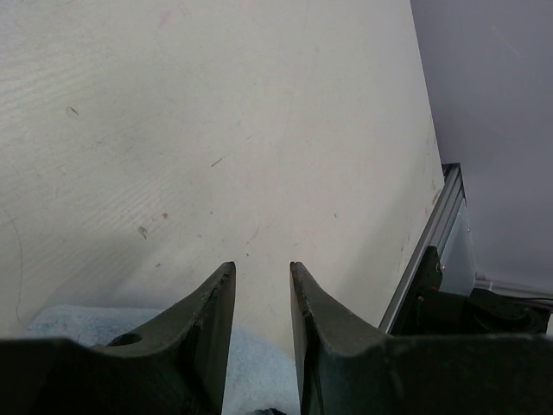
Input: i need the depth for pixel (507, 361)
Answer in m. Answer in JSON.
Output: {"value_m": 0.032}
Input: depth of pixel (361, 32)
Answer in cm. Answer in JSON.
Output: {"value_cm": 34.4}
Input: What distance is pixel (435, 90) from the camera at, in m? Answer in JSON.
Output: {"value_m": 0.545}
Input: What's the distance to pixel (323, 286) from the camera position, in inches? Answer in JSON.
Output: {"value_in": 11.9}
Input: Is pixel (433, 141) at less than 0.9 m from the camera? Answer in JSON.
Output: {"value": true}
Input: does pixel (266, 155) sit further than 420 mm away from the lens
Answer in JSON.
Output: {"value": false}
